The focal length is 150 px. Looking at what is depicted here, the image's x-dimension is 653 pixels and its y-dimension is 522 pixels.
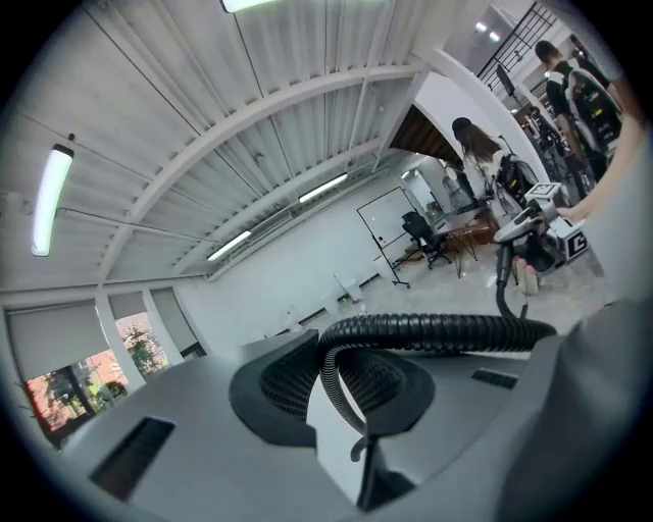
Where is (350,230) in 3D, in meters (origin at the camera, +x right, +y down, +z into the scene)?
(0.709, -0.731, 4.204)

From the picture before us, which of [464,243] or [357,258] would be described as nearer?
[464,243]

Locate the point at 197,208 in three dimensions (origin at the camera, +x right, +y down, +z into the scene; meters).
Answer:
(-1.890, -0.726, 1.858)

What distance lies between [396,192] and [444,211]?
3.29 m

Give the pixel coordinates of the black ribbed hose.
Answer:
(439,331)

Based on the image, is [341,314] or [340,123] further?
[341,314]

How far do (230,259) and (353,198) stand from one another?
3867 mm

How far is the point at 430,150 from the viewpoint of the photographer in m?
2.98

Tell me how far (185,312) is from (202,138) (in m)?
3.54

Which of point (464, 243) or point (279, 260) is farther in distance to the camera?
point (279, 260)

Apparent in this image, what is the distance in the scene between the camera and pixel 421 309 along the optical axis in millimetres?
1768

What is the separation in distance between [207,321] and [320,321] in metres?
2.78

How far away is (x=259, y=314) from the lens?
13.086 feet

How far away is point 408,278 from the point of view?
9.394 feet

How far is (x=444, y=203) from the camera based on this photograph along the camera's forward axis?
4401 millimetres

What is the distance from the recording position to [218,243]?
2872 mm

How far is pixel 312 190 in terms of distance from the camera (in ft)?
9.65

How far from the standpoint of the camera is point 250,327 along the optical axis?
155.35 inches
